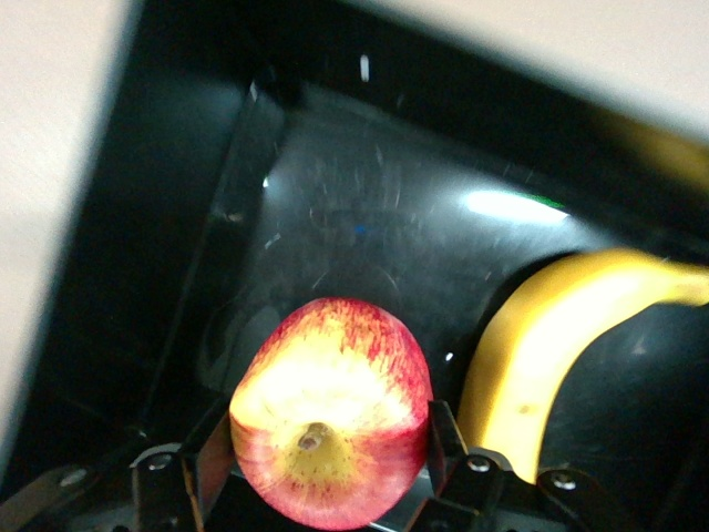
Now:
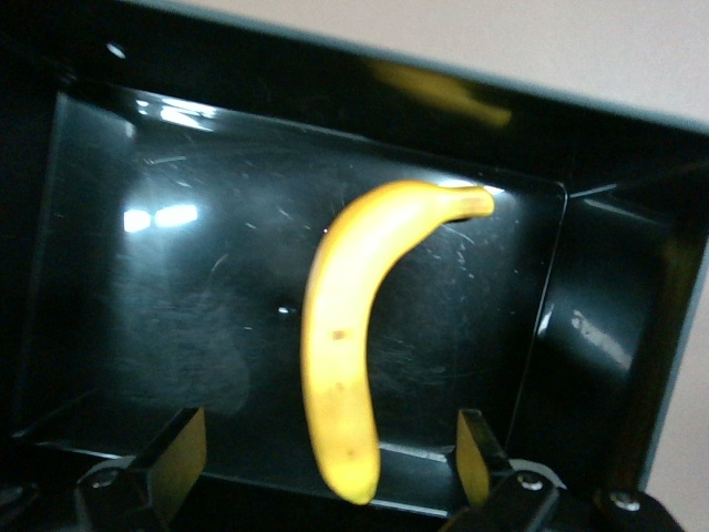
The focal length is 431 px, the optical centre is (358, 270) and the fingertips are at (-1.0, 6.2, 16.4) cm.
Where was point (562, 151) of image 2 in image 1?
out of view
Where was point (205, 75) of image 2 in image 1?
[438, 99]
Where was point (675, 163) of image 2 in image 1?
out of view
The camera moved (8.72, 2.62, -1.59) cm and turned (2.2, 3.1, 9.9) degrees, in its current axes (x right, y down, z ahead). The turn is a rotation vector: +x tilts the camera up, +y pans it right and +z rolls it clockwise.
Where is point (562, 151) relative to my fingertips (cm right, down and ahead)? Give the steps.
Same point in image 1: out of view, so can't triangulate
Depth by eye ≈ 21.1 cm
Right of the camera = (x − centre x) × depth ÷ focal length = (562 − 358) × 21.1 ÷ 431 = 10.0 cm
Down from the camera = (y − centre y) × depth ÷ focal length = (151 − 270) × 21.1 ÷ 431 = -5.8 cm
Offset = (right, down, depth) − fingertips = (10.0, -5.8, 21.1) − (-1.0, 6.2, 16.4) = (11.0, -12.0, 4.7) cm
Between the fingers? no
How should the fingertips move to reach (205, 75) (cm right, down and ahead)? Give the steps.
Same point in image 1: (438, 99)
Lens distortion: small
With the camera's turn undone = (438, 99) rotated by (-2.2, -3.1, -9.9) degrees = (385, 110)
Disparity in x = 385 − 205 = 180 px
Pixels from centre = 385 − 358 = 27 px
Depth = (focal length × move right − pixels from centre × move ahead) ÷ disparity = (431 × 8.72 − 27 × (-1.59)) ÷ 180 = (3758.32 − (-42.93)) ÷ 180 = 3801.25 ÷ 180 = 21.1 cm
Right of the camera = (x − centre x) × depth ÷ focal length = (205 − 358) × 21.1 ÷ 431 = -7.5 cm
Down from the camera = (y − centre y) × depth ÷ focal length = (75 − 270) × 21.1 ÷ 431 = -9.5 cm
Offset = (right, down, depth) − fingertips = (-7.5, -9.5, 21.1) − (-1.0, 6.2, 16.4) = (-6.5, -15.7, 4.7) cm
Between the fingers? no
